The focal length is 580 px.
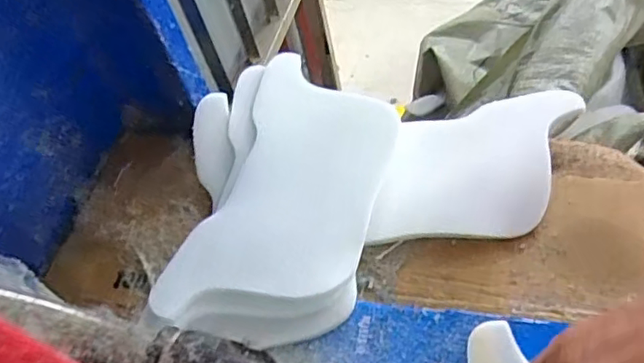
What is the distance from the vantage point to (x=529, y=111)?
49.1cm

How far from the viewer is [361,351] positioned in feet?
1.32

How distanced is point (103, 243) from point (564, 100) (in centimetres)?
40.6

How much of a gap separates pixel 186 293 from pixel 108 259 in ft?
0.35

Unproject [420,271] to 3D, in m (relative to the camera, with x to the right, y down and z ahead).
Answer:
(0.073, 0.067, 0.434)

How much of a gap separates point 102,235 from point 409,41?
113.6 cm

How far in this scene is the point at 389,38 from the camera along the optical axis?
150.6 centimetres

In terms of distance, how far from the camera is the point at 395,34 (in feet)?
4.96

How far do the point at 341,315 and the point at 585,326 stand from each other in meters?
0.18

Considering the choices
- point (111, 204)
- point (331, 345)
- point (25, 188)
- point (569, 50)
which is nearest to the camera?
point (331, 345)

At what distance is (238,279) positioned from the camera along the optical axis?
1.391 feet

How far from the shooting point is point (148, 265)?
481 millimetres

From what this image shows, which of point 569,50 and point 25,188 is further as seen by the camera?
point 569,50

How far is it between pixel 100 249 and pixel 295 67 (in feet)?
0.77

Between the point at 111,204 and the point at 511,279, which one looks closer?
the point at 511,279

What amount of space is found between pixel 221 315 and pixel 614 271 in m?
0.28

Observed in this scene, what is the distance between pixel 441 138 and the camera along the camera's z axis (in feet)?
1.61

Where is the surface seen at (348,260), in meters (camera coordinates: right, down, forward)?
(0.020, 0.058, 0.430)

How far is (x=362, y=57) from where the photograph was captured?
4.950 ft

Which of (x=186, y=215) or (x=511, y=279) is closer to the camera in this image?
(x=511, y=279)

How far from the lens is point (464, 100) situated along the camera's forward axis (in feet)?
2.77

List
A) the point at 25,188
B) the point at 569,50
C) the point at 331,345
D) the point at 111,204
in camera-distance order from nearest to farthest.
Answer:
1. the point at 331,345
2. the point at 25,188
3. the point at 111,204
4. the point at 569,50

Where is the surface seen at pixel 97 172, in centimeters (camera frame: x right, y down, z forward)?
(-20.9, -0.8, 54.3)
